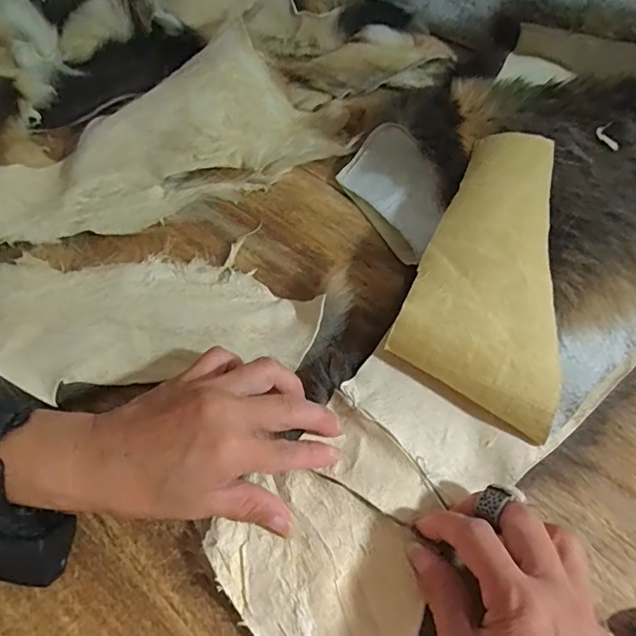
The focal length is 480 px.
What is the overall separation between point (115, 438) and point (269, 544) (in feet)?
0.336

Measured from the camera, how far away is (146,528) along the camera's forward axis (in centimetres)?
27.4

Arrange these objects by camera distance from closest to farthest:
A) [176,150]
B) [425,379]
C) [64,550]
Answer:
[64,550]
[425,379]
[176,150]

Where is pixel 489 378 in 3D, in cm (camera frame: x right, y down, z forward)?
(10.1, 3.6, 28.1)

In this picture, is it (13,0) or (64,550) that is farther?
(13,0)

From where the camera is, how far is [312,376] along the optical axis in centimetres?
30.9

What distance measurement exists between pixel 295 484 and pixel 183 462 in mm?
77

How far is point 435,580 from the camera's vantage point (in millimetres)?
240

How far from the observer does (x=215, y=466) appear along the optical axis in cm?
23.2

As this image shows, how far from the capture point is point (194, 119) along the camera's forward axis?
1.341 ft

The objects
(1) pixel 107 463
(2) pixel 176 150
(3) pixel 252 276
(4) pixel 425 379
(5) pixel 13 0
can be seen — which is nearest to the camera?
(1) pixel 107 463

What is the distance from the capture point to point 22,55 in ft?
1.506

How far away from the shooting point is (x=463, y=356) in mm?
286

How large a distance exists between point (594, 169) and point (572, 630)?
0.306 metres

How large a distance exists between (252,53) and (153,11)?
0.157 meters

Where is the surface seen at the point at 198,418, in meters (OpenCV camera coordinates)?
(-0.059, 0.049, 0.233)

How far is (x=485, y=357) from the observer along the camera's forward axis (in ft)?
0.930

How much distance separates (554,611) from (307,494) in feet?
0.430

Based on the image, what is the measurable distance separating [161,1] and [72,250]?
29.8cm

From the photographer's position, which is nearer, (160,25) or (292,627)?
(292,627)

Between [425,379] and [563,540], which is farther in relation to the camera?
[425,379]

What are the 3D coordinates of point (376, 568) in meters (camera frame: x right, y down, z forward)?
(0.031, 0.134, 0.256)

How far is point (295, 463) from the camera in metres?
0.266
